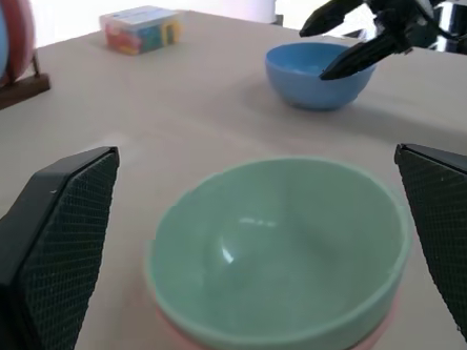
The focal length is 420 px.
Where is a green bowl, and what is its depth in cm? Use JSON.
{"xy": [276, 264], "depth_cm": 26.9}
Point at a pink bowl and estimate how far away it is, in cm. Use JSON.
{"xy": [184, 345], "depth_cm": 18.6}
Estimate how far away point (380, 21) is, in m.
0.39
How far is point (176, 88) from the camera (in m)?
0.57
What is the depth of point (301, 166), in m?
0.27
